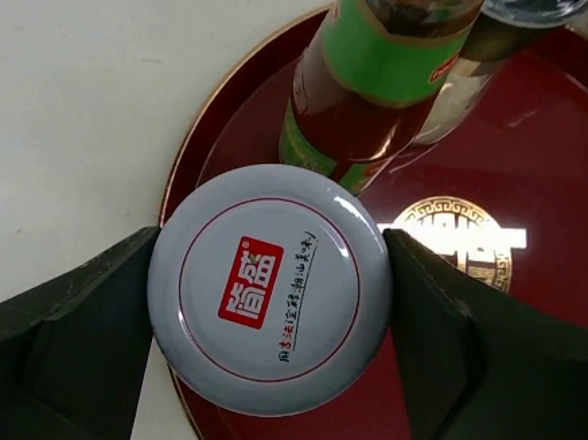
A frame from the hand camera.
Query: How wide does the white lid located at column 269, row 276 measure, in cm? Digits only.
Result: 5.9
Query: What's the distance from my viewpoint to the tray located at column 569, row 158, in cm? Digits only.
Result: 30.2
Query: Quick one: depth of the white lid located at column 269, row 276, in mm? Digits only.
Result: 128
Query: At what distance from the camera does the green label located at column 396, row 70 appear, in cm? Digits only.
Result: 14.2
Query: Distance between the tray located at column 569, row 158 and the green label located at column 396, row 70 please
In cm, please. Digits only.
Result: 20.9
